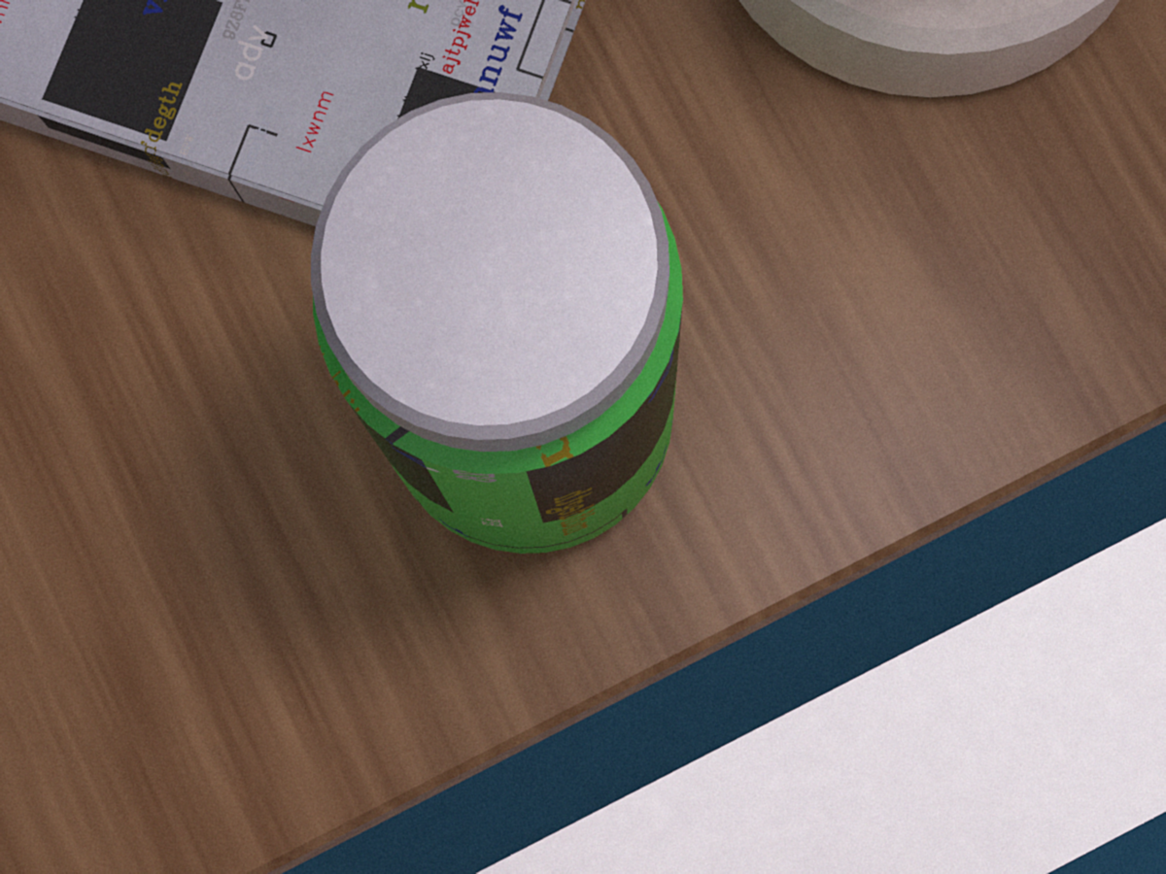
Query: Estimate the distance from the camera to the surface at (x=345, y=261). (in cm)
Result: ~33.6 centimeters.
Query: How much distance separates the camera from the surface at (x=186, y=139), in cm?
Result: ~46.0 centimeters.
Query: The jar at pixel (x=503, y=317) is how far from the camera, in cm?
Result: ~33.3 centimeters.
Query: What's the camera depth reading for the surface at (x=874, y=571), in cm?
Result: ~137.4 centimeters.
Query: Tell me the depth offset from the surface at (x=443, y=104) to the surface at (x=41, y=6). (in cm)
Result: ~12.6 centimeters.
